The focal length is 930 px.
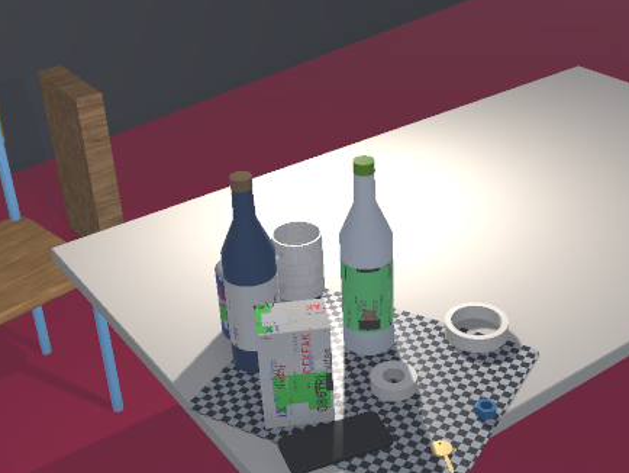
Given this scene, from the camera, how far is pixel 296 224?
152.3 centimetres

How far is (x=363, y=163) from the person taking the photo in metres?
1.250

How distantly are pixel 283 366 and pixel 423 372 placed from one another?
0.240 metres

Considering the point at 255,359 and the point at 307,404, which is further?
the point at 255,359

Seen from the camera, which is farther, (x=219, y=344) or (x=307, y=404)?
(x=219, y=344)

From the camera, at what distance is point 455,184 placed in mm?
1830

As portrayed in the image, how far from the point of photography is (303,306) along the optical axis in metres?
1.223

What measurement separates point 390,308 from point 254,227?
0.245 m

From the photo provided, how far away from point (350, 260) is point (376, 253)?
40 millimetres

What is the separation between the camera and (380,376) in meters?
1.304

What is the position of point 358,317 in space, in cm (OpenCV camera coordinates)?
(6.4, 11.6, 134.6)

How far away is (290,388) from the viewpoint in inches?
48.10

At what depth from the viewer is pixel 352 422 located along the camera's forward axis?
1242 millimetres

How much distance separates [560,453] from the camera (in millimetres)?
2337

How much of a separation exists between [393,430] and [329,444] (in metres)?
0.091

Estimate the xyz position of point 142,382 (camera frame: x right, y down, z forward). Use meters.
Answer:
(-0.489, 0.415, 2.663)

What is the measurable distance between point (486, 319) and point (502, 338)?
0.223 ft

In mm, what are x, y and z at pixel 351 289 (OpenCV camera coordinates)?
(53, 75, 1328)

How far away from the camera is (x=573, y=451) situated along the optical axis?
7.673ft

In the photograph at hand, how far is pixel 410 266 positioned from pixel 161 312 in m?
0.424
